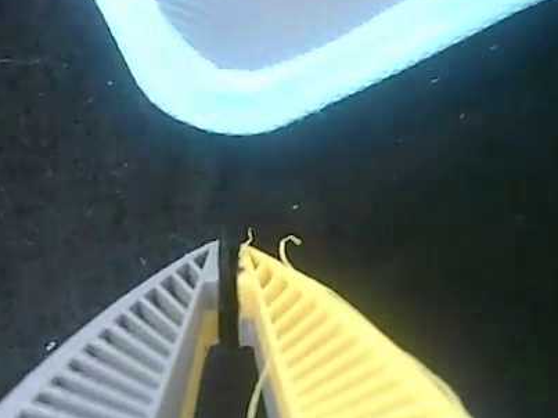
which farther the surface at [496, 61] or the surface at [251, 323]: The surface at [496, 61]
